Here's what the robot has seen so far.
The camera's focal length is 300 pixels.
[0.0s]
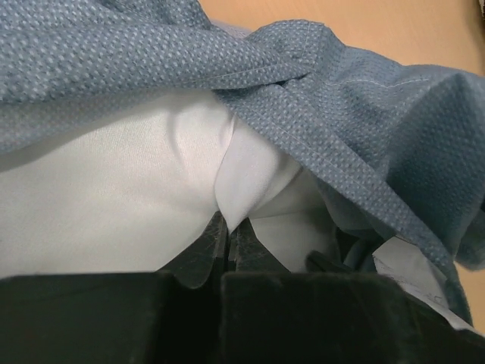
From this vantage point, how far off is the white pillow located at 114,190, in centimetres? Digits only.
14.5
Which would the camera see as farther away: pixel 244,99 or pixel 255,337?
pixel 244,99
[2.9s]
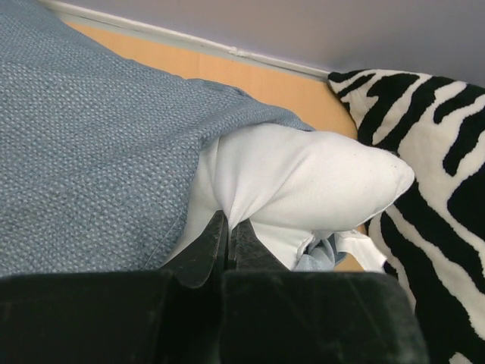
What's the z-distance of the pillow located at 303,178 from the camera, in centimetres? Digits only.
16.3
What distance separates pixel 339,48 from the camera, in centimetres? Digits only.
53.9
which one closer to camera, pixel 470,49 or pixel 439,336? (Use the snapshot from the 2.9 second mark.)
pixel 439,336
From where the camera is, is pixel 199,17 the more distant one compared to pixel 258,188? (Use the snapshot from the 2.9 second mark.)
Yes.
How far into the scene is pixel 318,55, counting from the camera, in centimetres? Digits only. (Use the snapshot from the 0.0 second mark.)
13.2
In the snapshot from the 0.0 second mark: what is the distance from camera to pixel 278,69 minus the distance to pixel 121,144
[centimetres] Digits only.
-2.1
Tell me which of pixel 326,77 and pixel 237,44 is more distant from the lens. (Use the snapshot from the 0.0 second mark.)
pixel 326,77
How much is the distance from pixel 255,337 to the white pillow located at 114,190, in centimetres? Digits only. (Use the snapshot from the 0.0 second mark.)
13.2
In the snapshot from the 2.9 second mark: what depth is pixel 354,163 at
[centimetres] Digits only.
17.7
